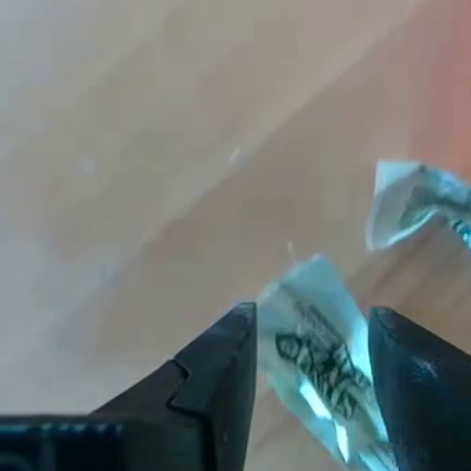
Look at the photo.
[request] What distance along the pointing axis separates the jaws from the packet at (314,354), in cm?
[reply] about 1.4 cm
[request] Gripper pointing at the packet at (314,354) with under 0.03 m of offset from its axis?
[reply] yes
